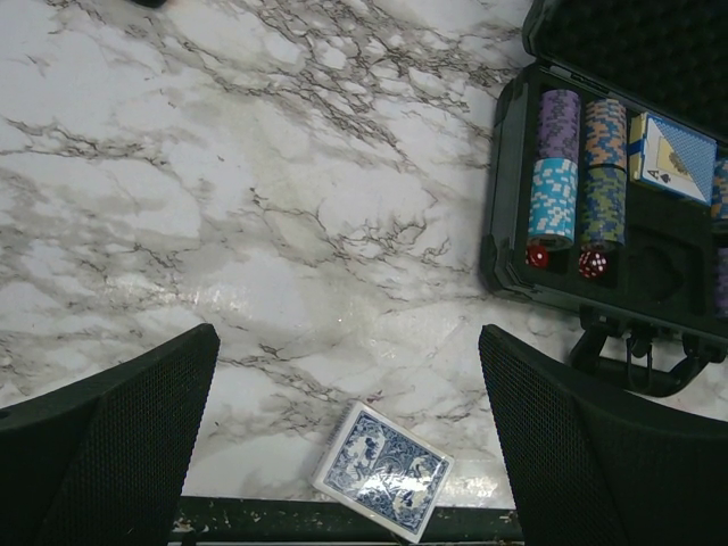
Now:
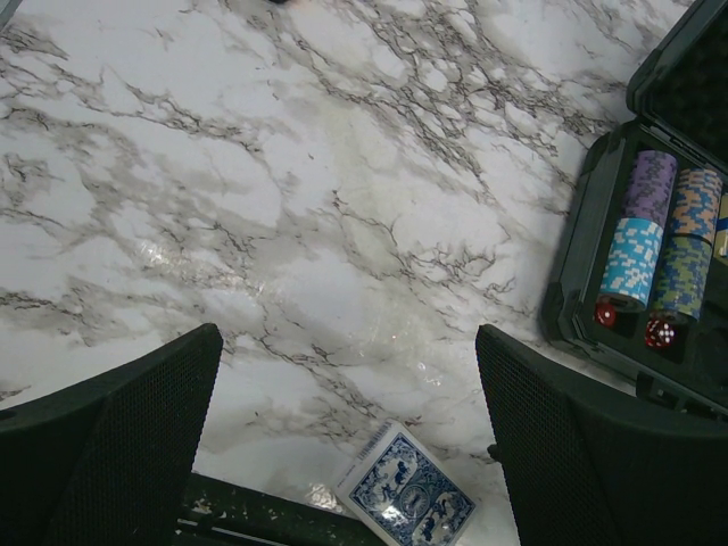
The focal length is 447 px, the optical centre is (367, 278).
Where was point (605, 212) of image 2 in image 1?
[520, 157]
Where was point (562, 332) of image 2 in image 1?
[500, 281]
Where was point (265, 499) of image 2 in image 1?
[245, 504]
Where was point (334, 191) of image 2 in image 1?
[252, 189]
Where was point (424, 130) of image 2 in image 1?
[332, 110]
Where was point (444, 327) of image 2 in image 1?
[387, 300]
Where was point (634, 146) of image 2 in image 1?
[537, 88]
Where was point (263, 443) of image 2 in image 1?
[229, 450]
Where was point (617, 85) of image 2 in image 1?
[515, 32]
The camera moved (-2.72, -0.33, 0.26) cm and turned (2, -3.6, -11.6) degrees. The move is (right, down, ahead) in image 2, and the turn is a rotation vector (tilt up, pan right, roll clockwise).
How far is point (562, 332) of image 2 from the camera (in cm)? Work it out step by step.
Match in image 1: (500, 281)
Lens distortion: small
Corrected for the turn = (500, 281) rotated by (-2, 3.6, 11.6) degrees = (526, 327)
Disparity in x = 526 - 562 = -36 px
Pixels from centre = 526 - 367 = 159 px
Depth = (focal length × move right - pixels from centre × move ahead) / disparity = (447 × (-2.72) - 159 × 0.26) / (-36) = (-1215.84 - 41.34) / (-36) = -1257.18 / (-36) = 34.9 cm
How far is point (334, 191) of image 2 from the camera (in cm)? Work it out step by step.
Match in image 1: (252, 189)
Lens distortion: small
Corrected for the turn = (252, 189) rotated by (-2, 3.6, 11.6) degrees = (300, 188)
Disparity in x = 300 - 334 = -34 px
Pixels from centre = 300 - 367 = -67 px
Depth = (focal length × move right - pixels from centre × move ahead) / disparity = (447 × (-2.72) - (-67) × 0.26) / (-34) = (-1215.84 - (-17.42)) / (-34) = -1198.42 / (-34) = 35.2 cm
